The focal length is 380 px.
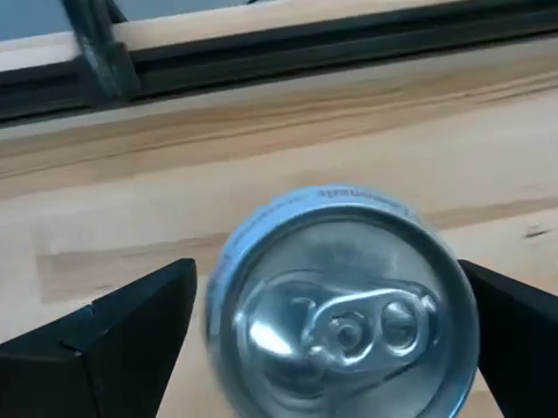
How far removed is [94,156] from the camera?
0.196 meters

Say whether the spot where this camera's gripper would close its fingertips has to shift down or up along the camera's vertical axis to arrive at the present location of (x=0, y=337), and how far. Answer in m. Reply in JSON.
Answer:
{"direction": "down", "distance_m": 0.044}

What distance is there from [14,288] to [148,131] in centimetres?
10.3

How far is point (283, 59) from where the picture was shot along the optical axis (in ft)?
0.630

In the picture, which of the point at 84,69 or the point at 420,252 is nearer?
the point at 420,252

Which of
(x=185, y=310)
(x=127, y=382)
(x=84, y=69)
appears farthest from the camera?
(x=84, y=69)

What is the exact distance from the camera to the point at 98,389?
6.3 centimetres

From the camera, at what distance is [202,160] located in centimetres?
19.7

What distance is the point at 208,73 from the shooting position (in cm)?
19.1

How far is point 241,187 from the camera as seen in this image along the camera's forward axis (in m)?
0.197

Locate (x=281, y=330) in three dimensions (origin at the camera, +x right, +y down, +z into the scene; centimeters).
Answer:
(0.1, 2.5, 7.9)

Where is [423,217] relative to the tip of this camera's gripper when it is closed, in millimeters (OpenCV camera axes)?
(63, -15, 88)

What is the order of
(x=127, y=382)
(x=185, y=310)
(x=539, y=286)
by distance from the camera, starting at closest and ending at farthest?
(x=127, y=382)
(x=185, y=310)
(x=539, y=286)

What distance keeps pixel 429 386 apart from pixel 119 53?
0.590ft

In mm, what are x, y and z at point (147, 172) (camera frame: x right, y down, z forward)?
(-68, -19, 196)

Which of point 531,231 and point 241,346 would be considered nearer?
point 241,346

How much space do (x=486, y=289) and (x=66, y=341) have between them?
8.7cm

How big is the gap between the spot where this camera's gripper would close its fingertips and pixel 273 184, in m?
0.096

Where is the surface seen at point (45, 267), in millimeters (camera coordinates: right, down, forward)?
(-118, 30, 192)

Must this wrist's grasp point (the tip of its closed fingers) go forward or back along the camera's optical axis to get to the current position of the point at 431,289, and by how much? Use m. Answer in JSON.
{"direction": "back", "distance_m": 0.027}

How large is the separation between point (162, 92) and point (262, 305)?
0.149m

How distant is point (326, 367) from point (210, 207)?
0.131 m

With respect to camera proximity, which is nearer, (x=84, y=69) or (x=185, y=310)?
(x=185, y=310)

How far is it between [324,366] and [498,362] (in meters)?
0.040

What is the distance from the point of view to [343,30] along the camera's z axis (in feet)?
0.610

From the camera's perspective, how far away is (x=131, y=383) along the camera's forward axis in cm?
7.4

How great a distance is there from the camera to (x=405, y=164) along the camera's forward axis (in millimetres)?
199
